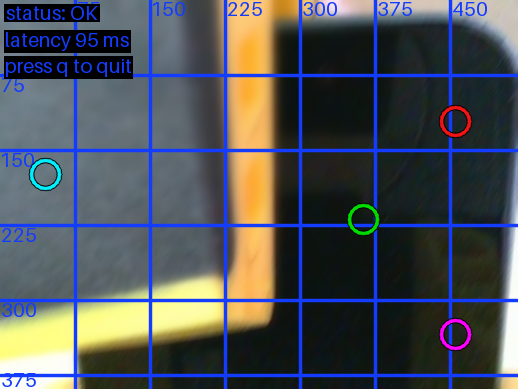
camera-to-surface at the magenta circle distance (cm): 8.2
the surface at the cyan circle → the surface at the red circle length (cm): 6.0
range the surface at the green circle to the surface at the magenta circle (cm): 2.5
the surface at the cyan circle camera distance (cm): 3.2
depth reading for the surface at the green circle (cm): 7.9
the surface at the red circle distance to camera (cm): 7.3
